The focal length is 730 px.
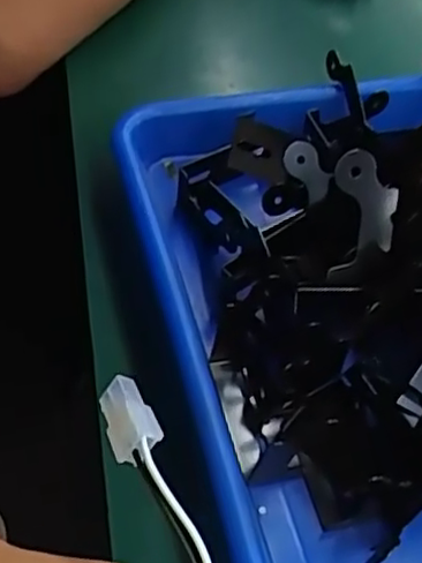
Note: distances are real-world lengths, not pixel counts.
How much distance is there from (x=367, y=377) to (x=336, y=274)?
0.046 meters

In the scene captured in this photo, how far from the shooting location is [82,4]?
0.424m

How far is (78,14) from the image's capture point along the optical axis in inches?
16.78

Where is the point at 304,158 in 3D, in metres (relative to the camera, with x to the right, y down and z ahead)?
(0.042, -0.055, 0.337)

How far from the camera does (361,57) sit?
543mm

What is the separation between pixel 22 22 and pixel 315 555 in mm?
311

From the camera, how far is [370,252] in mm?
287

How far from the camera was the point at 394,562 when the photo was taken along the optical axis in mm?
276

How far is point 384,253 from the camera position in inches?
11.33

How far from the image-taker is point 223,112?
399mm

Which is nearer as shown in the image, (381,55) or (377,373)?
(377,373)

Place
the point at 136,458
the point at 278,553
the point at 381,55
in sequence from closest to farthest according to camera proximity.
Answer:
the point at 136,458 < the point at 278,553 < the point at 381,55

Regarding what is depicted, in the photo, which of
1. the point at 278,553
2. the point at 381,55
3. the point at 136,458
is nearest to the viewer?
the point at 136,458

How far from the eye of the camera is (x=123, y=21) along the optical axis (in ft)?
1.595

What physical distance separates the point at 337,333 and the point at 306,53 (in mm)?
299

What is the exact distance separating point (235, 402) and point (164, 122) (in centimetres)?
15.0

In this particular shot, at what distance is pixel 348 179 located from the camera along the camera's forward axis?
27.8cm

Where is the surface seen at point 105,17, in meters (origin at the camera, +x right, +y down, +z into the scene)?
(-0.066, -0.163, 0.466)

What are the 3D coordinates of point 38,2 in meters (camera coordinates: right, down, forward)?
(-0.091, -0.147, 0.396)

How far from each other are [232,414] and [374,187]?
0.143m

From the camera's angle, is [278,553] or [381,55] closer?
[278,553]
